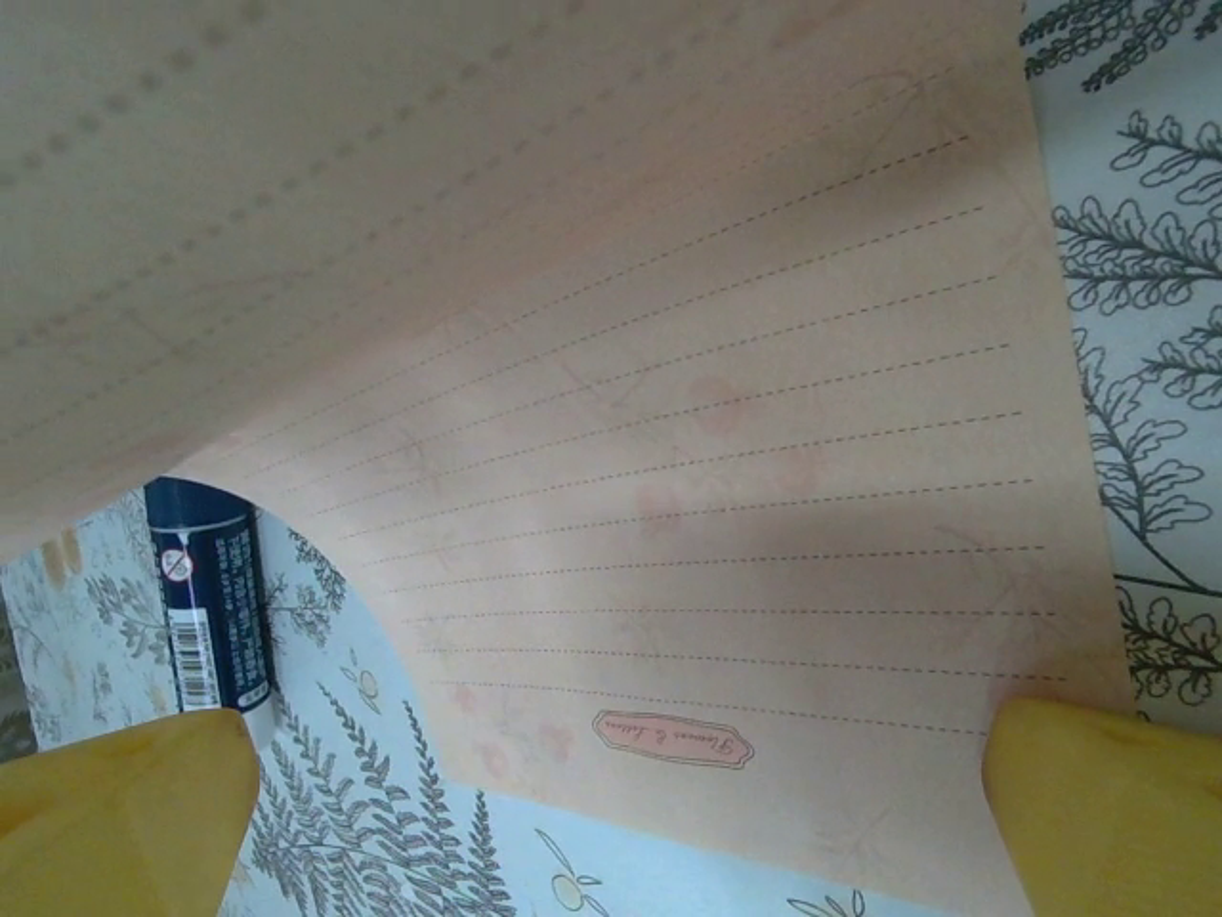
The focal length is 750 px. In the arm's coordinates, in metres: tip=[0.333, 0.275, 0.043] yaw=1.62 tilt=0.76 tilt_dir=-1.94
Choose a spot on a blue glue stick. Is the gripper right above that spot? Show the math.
Blue glue stick: at (212, 602)
Spot straight below the gripper: (750, 664)
Error right in the picture ≈ -0.160 m
Error up in the picture ≈ -0.020 m, after correcting for the viewing angle (in raw pixels, the point is above the landing spot)
Picture right, in the arm's axes = (cos(yaw), sin(yaw)) = (cos(1.62), sin(1.62)) = (-0.049, 0.999)
Picture up, in the arm's axes = (-sin(yaw), cos(yaw)) = (-0.999, -0.049)
Move = error right × picture right + error up × picture up = -0.160 × (-0.049, 0.999) + (-0.020) × (-0.999, -0.049) = (0.028, -0.159) m
New position = tip + move = (0.333, 0.275) + (0.028, -0.159) = (0.361, 0.116) m
Distance to move = √(0.028² + (-0.159)²) = 0.161 m
Lined up (within 0.02 m)? 0.161 ≥ 0.02, so no
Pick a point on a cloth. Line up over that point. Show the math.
Cloth: at (726, 383)
Spot straight below the gripper: (750, 664)
Error right in the picture ≈ -0.003 m
Error up in the picture ≈ 0.043 m
Picture right, in the arm's axes = (cos(yaw), sin(yaw)) = (cos(1.62), sin(1.62)) = (-0.049, 0.999)
Picture up, in the arm's axes = (-sin(yaw), cos(yaw)) = (-0.999, -0.049)
Move = error right × picture right + error up × picture up = -0.003 × (-0.049, 0.999) + 0.043 × (-0.999, -0.049) = (-0.043, -0.005) m
New position = tip + move = (0.333, 0.275) + (-0.043, -0.005) = (0.290, 0.270) m
Distance to move = √((-0.043)² + (-0.005)²) = 0.043 m
Lined up to begin with (within 0.02 m)? 0.043 ≥ 0.02, so no
